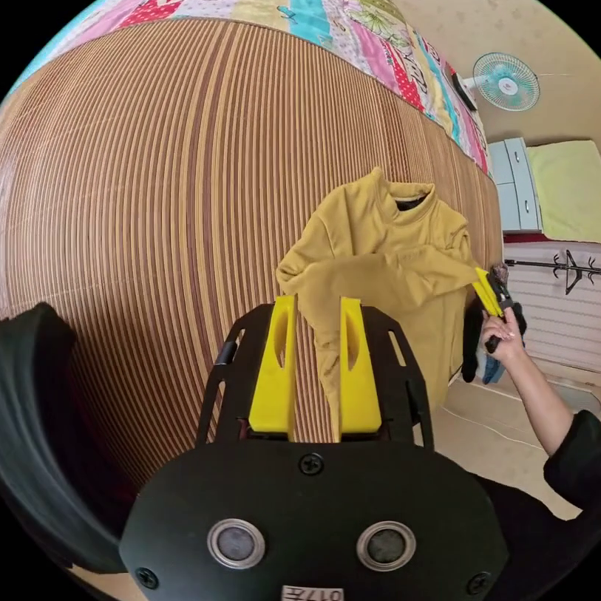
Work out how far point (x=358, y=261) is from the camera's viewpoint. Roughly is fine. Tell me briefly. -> Its depth is about 33 cm.
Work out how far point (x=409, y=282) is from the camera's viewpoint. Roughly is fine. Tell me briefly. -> Its depth is about 42 cm.
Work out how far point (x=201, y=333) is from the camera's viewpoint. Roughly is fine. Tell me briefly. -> Its depth is about 25 cm.
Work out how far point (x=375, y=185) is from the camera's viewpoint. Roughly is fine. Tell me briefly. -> Its depth is about 33 cm.
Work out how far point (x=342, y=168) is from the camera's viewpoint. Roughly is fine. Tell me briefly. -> Its depth is about 32 cm.
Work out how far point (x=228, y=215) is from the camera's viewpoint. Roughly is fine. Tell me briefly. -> Its depth is about 24 cm.
